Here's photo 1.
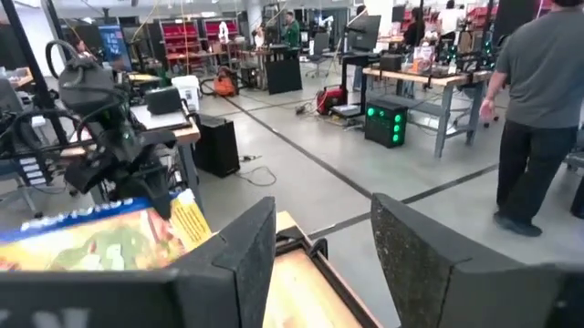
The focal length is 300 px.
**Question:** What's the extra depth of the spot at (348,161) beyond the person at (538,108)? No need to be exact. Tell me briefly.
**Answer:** Roughly 175 cm.

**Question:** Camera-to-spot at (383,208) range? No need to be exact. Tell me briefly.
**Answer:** 9 cm or so.

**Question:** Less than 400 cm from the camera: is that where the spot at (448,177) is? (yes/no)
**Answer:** Yes.

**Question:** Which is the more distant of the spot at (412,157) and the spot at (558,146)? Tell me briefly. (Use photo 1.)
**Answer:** Probably the spot at (412,157).

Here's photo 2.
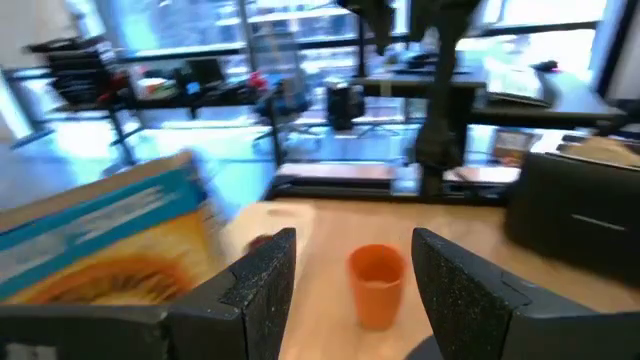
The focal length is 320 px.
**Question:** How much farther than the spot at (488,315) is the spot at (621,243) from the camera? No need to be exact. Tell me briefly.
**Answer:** 39 cm more distance.

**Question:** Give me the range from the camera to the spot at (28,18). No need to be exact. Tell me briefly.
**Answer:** 301 cm, roughly.

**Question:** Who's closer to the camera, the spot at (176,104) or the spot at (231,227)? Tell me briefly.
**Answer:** The spot at (231,227), by the look of it.

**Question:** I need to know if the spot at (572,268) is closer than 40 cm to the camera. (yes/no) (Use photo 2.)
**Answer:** No.

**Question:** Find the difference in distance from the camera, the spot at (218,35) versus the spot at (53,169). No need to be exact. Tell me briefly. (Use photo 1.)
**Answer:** 376 cm behind.

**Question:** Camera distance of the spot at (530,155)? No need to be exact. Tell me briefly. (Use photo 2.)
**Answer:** Depth: 49 cm.

